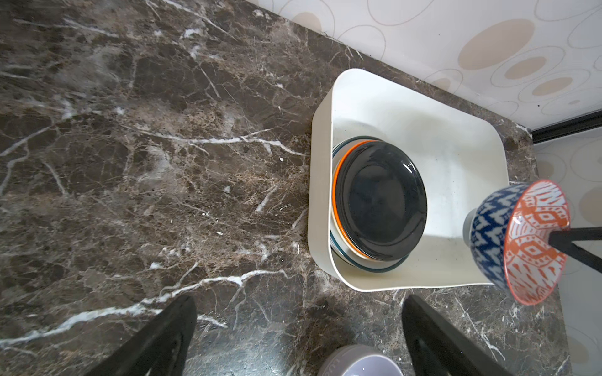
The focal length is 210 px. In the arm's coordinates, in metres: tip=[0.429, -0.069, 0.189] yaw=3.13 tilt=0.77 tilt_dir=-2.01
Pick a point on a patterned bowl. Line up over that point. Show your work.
Patterned bowl: pixel (504, 231)
Spot straight below the gripper: (241, 265)
Gap right in the image ~ 0.207 m
Gap up in the image ~ 0.034 m
Image right, in the arm's axes = (cos(yaw), sin(yaw)) = (cos(3.13), sin(3.13)) = (-1.000, 0.012)
Image up, in the arm's axes = (-sin(yaw), cos(yaw)) = (-0.012, -1.000)
Move = gap right * image right + gap up * image up = 0.207 * (-1.000, 0.012) + 0.034 * (-0.012, -1.000) = (-0.207, -0.032) m
New position = tip + move = (0.429, -0.069) + (-0.207, -0.032) = (0.222, -0.101) m
Distance to move = sqrt((-0.207)**2 + (-0.032)**2) = 0.209 m
Lined up before moving (within 0.02 m)? 0.209 >= 0.02, so no
